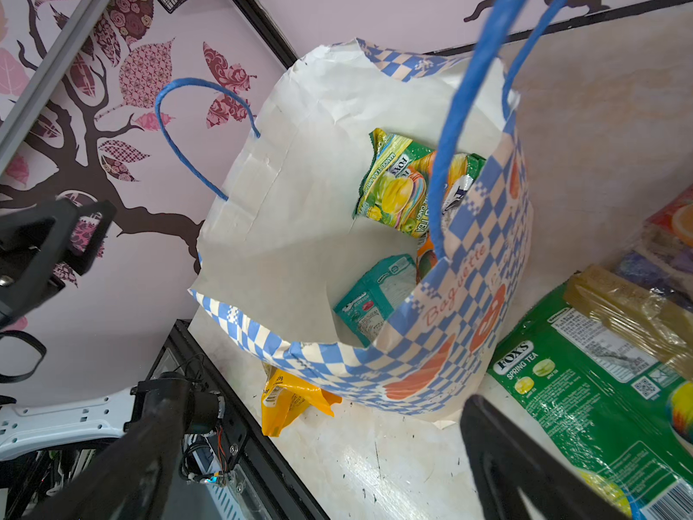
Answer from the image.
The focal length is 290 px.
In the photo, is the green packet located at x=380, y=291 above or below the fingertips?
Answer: The green packet located at x=380, y=291 appears above the fingertips in the photo.
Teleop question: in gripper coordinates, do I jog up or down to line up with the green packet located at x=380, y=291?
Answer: You'd move down.
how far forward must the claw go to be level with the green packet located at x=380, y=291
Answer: 28.6 centimeters or so.
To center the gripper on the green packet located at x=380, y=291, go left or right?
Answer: That's right.
